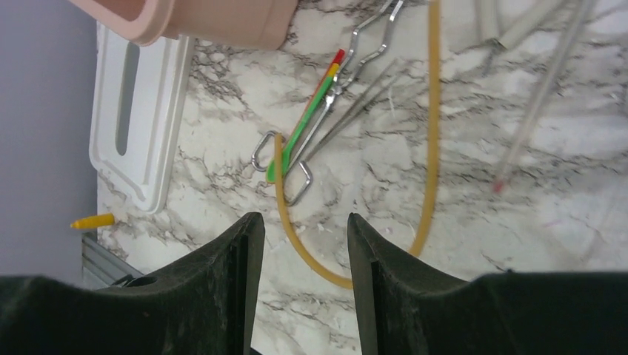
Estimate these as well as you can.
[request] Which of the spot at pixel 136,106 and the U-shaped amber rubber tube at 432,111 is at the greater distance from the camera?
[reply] the spot at pixel 136,106
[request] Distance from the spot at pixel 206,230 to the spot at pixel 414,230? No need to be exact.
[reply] 0.27 m
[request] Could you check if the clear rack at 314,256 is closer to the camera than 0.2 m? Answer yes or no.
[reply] not in frame
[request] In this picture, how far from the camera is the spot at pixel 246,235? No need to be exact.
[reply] 0.11 m
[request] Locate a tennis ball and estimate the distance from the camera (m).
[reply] not found
